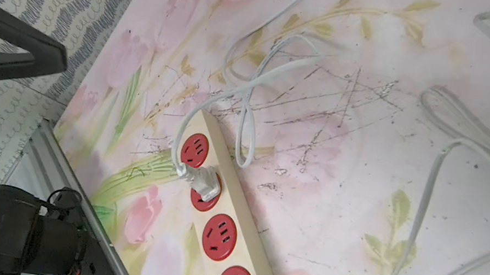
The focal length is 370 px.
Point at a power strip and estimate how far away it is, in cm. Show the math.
Location: (225, 226)
Opposite edges: (204, 263), (262, 242)
Apparent size = √((262 − 204)² + (263 − 242)²) = 62 px
True size ≈ 5.3 cm
Depth = focal length × true size ÷ apparent size = 370 × 5.3 ÷ 62 = 31.6 cm
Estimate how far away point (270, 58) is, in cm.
40.6
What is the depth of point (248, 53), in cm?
42.9
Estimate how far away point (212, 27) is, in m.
0.49
